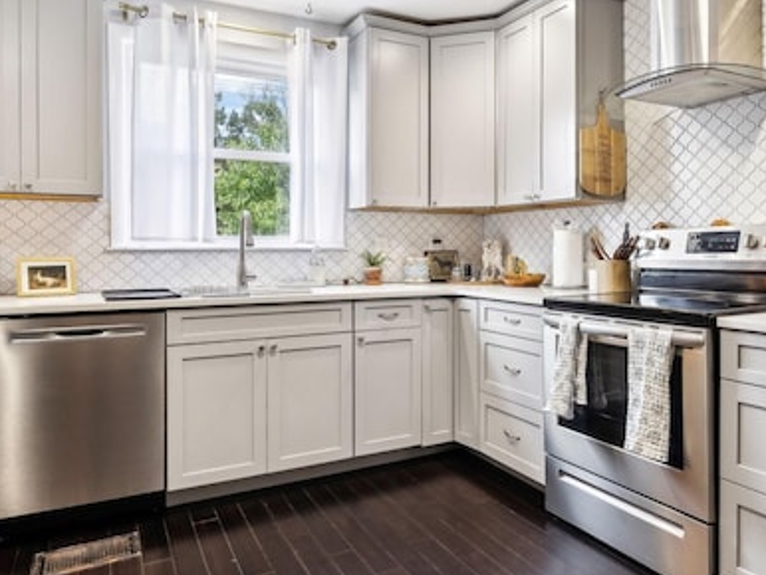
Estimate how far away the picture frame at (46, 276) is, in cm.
300.6
